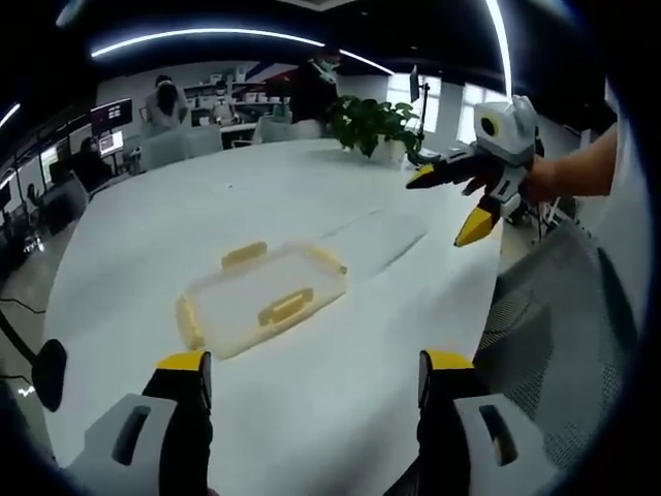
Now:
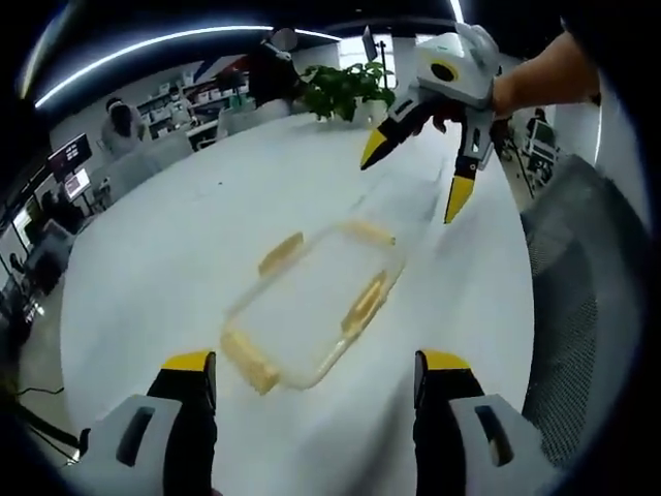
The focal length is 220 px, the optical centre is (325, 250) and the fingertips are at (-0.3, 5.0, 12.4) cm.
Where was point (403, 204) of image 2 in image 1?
[377, 242]
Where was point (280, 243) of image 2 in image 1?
[244, 246]
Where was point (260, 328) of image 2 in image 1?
[208, 305]
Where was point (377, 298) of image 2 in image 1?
[300, 309]
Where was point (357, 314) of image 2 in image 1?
[275, 314]
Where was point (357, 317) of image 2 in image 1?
[276, 317]
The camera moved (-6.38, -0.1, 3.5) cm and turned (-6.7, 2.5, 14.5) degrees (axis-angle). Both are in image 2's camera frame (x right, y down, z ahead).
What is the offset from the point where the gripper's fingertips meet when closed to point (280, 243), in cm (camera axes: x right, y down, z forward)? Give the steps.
Match in image 1: (244, 246)
Lens distortion: too large to triangulate
Estimated depth ≈ 26.2 cm
Right of the camera ≈ -5.5 cm
Down from the camera ≈ -0.9 cm
From the fingertips = (right, down, depth) - fingertips = (-5.5, -0.9, 26.2) - (-0.3, 5.0, 12.4) = (-5.2, -5.9, 13.8) cm
Is that point where the fingertips would close? no
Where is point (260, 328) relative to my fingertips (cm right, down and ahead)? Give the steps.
Match in image 1: (208, 305)
Lens distortion: too large to triangulate
Estimated depth ≈ 17.9 cm
Right of the camera ≈ -5.7 cm
Down from the camera ≈ 6.8 cm
From the fingertips = (right, down, depth) - fingertips = (-5.7, 6.8, 17.9) - (-0.3, 5.0, 12.4) = (-5.4, 1.8, 5.5) cm
Is that point where the fingertips would close? no
